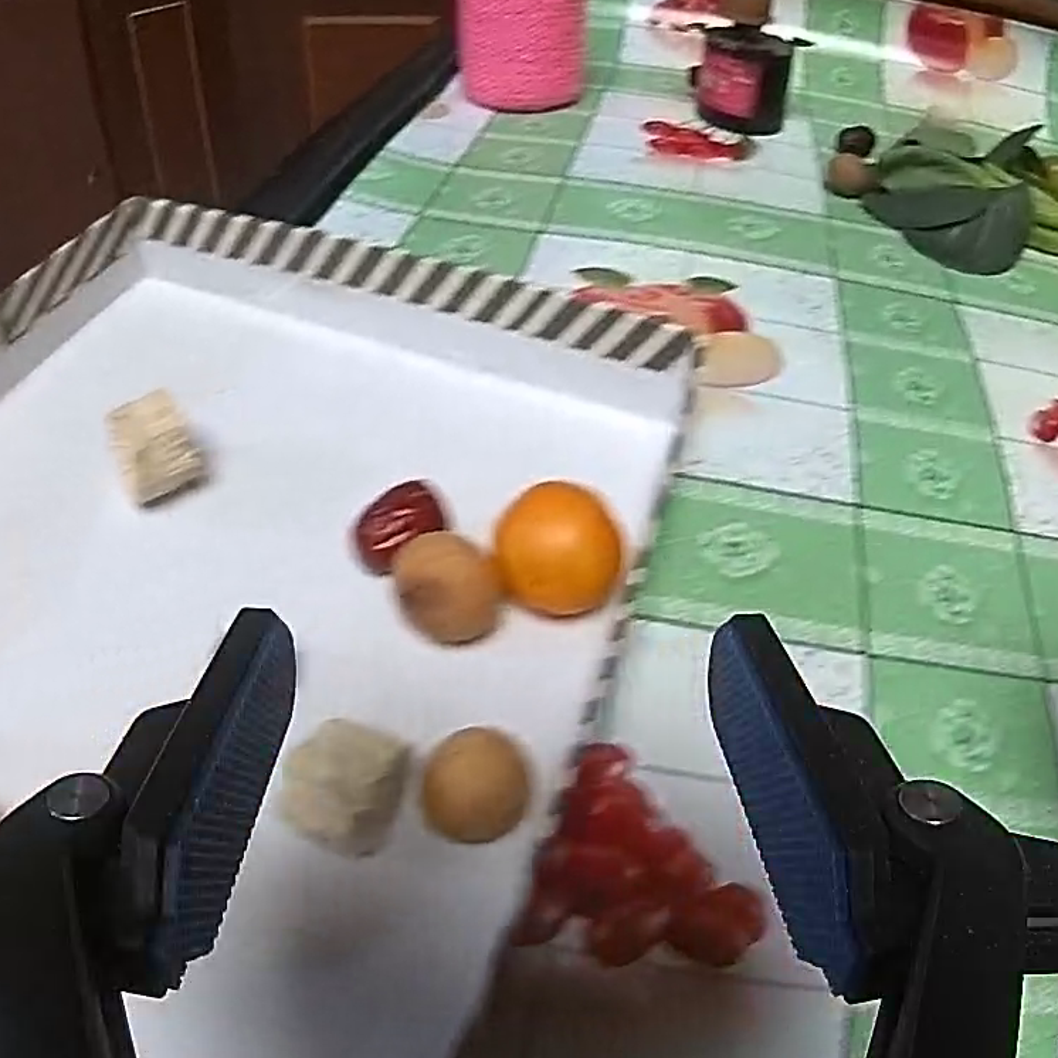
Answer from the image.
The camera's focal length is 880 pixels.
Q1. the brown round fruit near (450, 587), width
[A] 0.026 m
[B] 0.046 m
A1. A

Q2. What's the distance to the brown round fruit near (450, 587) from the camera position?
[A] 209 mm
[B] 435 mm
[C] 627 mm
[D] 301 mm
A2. A

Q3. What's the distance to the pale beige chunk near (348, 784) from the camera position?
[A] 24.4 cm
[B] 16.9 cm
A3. B

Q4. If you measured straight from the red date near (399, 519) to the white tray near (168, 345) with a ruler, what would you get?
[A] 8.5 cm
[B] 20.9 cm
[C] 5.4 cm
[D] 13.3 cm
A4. D

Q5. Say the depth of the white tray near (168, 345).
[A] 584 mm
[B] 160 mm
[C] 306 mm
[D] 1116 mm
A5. C

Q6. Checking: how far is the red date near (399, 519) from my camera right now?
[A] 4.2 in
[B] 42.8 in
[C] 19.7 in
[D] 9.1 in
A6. D

